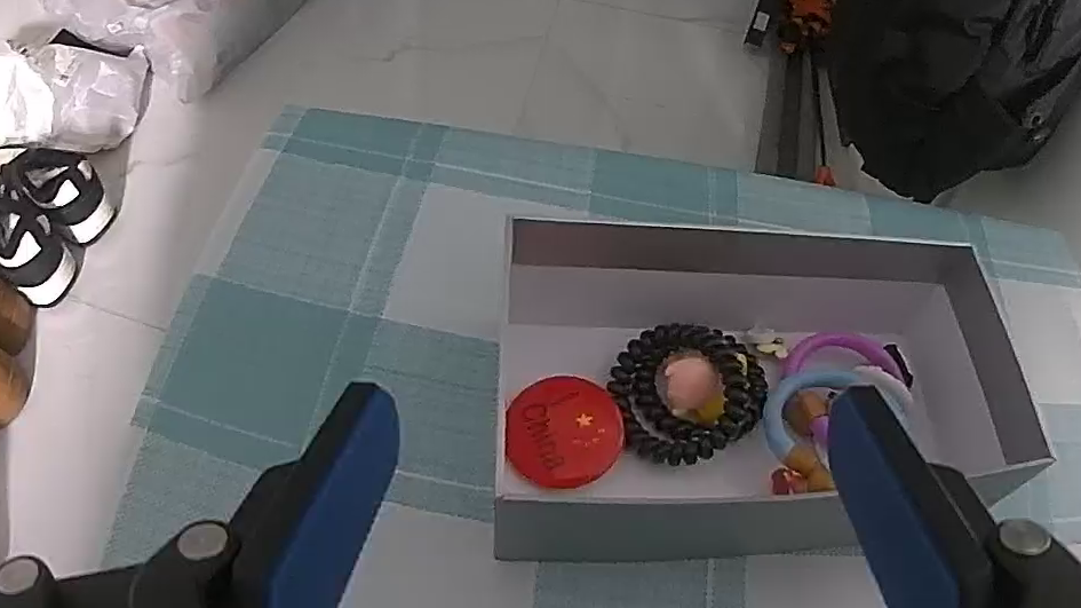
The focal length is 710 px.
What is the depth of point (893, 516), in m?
0.08
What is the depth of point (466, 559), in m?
0.21
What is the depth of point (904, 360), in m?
0.28
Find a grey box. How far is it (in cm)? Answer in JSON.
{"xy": [587, 284], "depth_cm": 25.3}
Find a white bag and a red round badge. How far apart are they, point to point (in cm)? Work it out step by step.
White bag: pixel (199, 20), depth: about 84.3 cm
Red round badge: pixel (562, 423), depth: about 23.5 cm
Offset in the image plane: about 66.1 cm
Depth offset = 84.3 - 23.5 = 60.8 cm
Distance = sqrt(offset in the image plane^2 + depth offset^2) = sqrt(66.1^2 + 60.8^2) = 89.8 cm
